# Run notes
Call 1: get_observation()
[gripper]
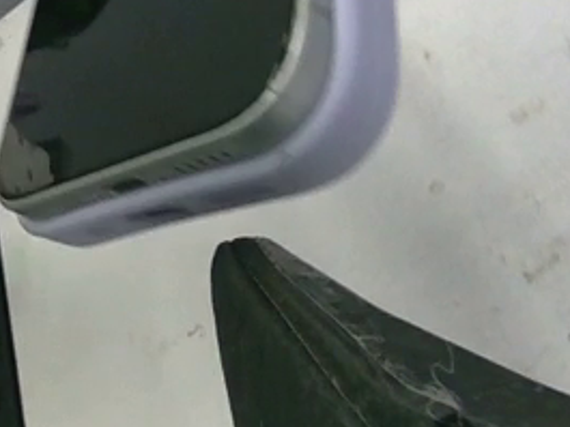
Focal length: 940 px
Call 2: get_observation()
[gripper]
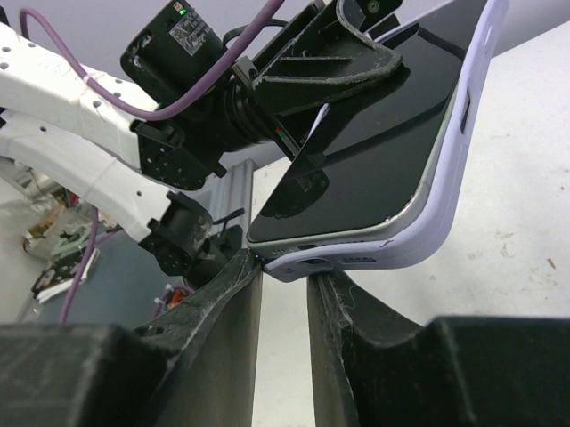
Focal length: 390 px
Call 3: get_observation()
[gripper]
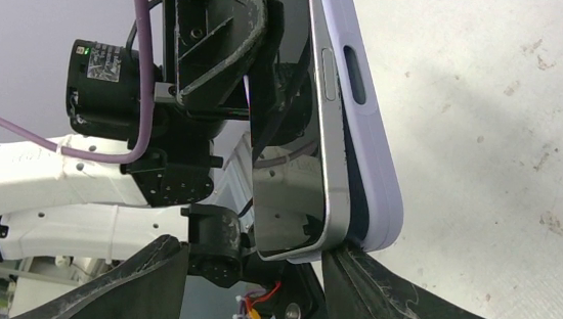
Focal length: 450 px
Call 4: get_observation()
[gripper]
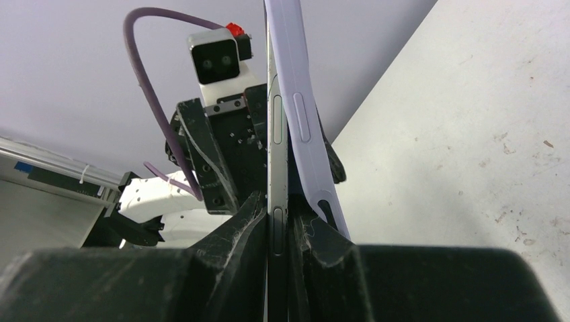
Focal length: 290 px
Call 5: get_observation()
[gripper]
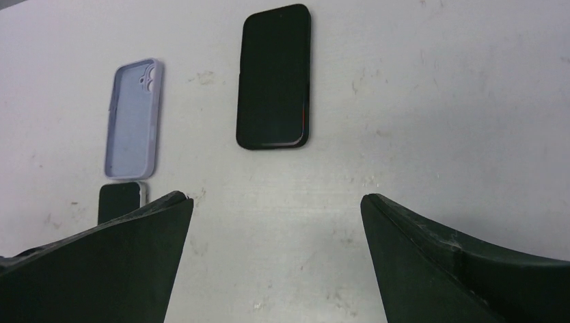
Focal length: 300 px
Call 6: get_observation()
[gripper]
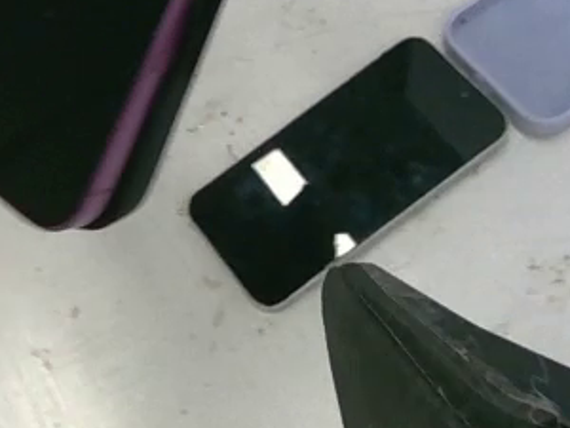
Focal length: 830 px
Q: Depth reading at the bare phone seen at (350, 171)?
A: About 0.399 metres
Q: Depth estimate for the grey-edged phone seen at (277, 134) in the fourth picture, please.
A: About 0.115 metres
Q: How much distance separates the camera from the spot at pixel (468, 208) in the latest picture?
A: About 0.398 metres
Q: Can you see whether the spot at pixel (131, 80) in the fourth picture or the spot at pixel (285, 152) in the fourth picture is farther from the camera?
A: The spot at pixel (131, 80) in the fourth picture
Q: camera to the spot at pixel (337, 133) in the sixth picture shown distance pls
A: About 0.406 metres
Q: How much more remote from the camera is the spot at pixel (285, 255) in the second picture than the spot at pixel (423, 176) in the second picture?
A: About 0.023 metres
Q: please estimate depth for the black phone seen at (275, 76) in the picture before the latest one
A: About 0.301 metres
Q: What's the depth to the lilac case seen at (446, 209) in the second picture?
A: About 0.106 metres
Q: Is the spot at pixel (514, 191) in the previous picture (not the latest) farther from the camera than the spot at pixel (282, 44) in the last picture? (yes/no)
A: No
